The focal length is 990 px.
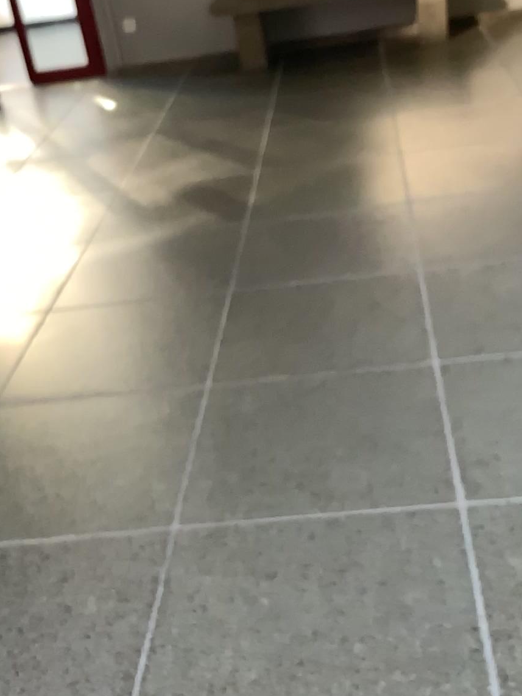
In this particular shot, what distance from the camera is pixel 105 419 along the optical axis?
290 centimetres

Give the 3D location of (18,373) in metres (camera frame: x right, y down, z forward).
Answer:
(-0.79, 0.08, 3.24)

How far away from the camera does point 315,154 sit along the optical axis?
15.7ft

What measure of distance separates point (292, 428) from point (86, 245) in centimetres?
184

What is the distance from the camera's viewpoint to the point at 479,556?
2.13m

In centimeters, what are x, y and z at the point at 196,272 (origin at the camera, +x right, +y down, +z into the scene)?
(-25, -29, 376)

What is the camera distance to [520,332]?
296 cm

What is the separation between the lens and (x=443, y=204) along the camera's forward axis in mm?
3961

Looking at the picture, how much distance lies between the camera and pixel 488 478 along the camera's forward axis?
2.36 metres

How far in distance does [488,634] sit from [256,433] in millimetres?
957

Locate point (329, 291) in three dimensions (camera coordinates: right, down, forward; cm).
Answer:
(24, -20, 343)

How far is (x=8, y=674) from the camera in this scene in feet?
6.71

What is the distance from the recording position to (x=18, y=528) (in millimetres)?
2489

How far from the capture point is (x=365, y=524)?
7.50 feet
